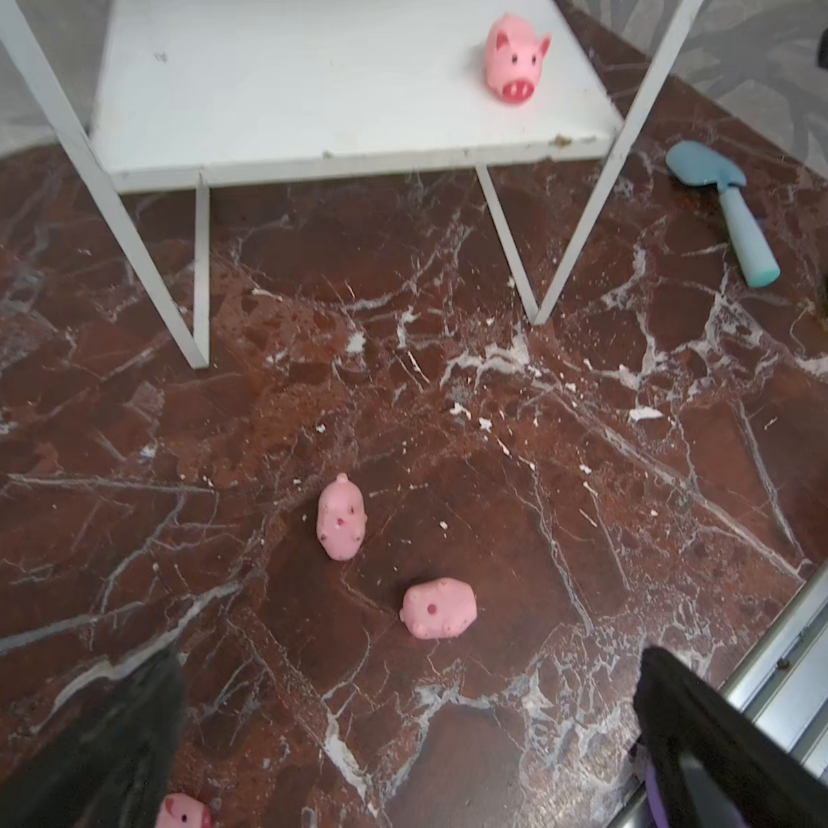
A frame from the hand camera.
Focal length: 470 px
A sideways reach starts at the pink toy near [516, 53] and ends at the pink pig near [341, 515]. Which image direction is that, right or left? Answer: Left.
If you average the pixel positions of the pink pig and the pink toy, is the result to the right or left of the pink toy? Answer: Left.
